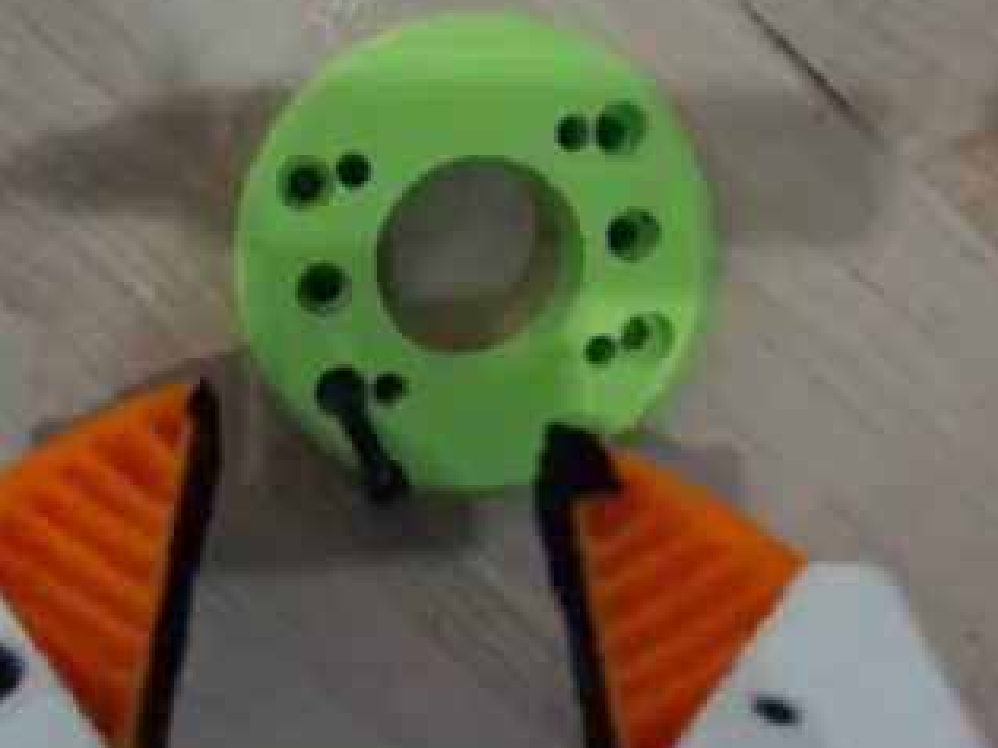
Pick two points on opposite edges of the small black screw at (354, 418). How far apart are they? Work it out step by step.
Actual size ≈ 2.8 cm
Opposite edges: (330, 369), (395, 499)
Apparent size = √((395 − 330)² + (499 − 369)²) = 145 px
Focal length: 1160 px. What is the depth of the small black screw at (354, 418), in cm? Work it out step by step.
Distance = focal length × actual size / apparent size = 1160 × 2.8 / 145 = 22.4 cm
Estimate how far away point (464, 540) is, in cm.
23.6
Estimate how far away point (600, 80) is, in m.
0.20
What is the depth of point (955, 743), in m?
0.12
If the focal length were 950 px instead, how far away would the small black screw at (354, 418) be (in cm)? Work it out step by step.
Distance = focal length × actual size / apparent size = 950 × 2.8 / 145 = 18.3 cm
